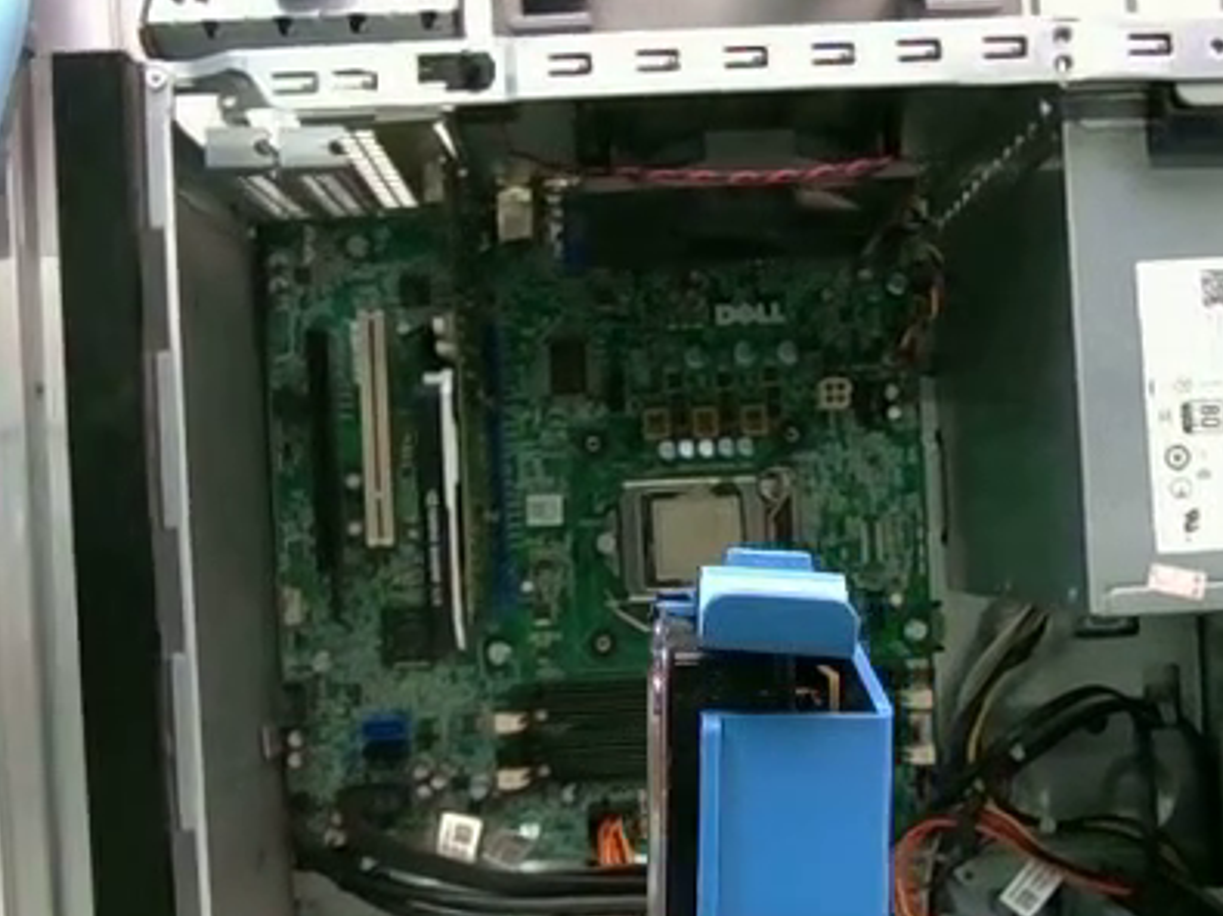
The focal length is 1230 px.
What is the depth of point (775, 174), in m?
0.31
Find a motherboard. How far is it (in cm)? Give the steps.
Pixel: (530, 416)
Opposite edges: (278, 539), (927, 508)
Size in pixels = √((927 - 278)² + (539 - 508)²) = 650 px
Actual size ≈ 24.3 cm
Distance = focal length × actual size / size in pixels = 1230 × 24.3 / 650 = 46.0 cm
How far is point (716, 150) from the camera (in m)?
0.32
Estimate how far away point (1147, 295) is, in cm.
32.4
